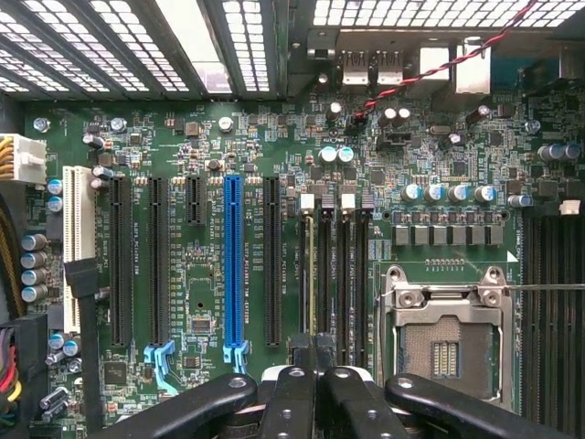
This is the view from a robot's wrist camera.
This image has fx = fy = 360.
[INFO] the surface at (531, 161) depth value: 200 mm
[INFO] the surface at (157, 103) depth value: 197 mm
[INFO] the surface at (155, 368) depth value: 182 mm
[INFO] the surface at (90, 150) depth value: 195 mm
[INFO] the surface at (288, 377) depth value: 106 mm
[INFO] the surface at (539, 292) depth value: 200 mm
